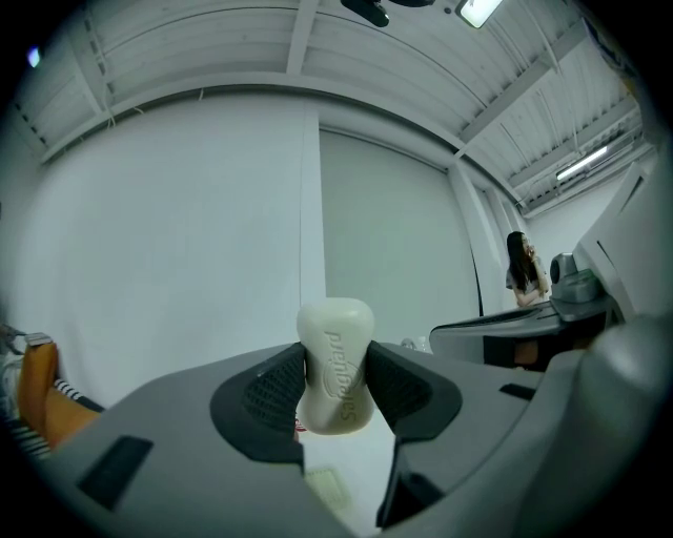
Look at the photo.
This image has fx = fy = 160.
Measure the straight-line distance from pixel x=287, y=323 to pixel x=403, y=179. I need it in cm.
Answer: 151.3 cm.
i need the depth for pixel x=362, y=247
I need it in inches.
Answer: 37.4 in.
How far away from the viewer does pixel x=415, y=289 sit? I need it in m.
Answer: 1.027 m.
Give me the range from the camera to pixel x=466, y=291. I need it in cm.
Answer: 124.5 cm.
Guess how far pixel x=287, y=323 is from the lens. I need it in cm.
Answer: 55.5 cm.
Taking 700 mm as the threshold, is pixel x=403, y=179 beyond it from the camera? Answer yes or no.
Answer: Yes.
